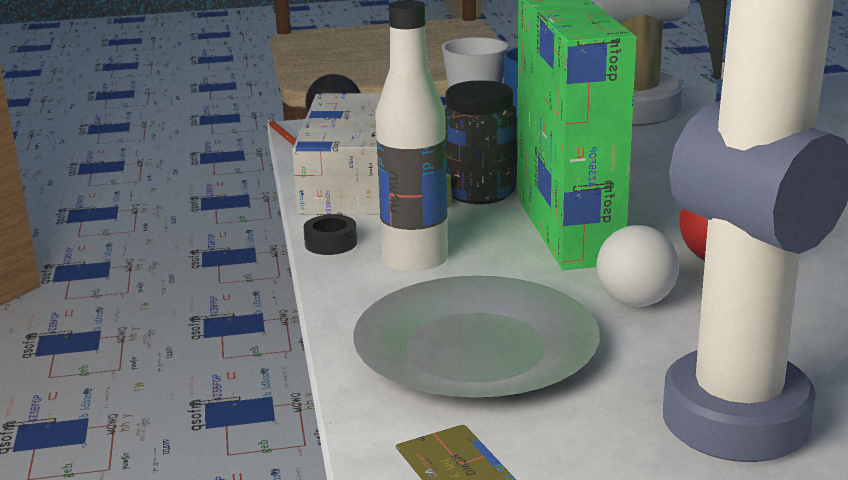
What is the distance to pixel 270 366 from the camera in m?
2.104

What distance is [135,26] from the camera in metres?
4.279

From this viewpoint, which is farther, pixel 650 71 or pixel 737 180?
pixel 650 71

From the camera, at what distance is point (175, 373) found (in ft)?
6.861

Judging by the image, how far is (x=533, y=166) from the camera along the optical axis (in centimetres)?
111.4

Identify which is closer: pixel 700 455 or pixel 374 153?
pixel 700 455

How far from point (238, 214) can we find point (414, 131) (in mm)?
1769

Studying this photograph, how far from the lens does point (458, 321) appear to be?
3.151 ft

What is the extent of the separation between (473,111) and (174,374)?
3.683 feet

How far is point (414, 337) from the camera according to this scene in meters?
0.939

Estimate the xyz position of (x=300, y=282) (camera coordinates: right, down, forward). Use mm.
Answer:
(-108, 37, 1040)

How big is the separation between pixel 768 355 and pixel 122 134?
8.850 ft

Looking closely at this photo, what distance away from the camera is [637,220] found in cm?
114.0

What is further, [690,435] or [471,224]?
[471,224]

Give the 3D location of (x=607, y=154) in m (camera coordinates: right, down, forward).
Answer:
(0.155, -0.072, 1.007)

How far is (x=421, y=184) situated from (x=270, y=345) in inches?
47.56

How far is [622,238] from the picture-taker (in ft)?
3.141

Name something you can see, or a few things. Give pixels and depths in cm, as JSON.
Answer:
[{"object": "plate", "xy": [476, 336], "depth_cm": 93.7}]
